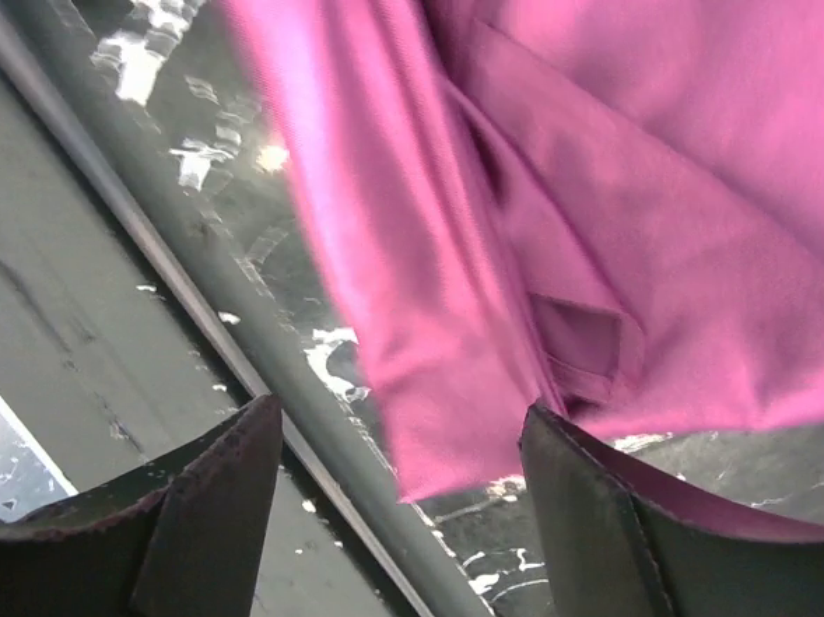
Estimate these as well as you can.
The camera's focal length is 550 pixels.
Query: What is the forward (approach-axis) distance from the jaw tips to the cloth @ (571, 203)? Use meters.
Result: Approximately 0.052 m.
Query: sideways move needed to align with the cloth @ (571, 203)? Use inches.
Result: From here, 2.0 in to the right.
